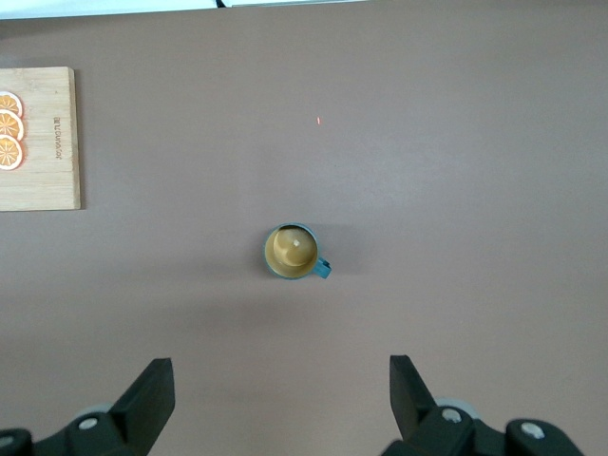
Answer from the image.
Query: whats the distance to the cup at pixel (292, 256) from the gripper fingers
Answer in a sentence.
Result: I'd put it at 444 mm.
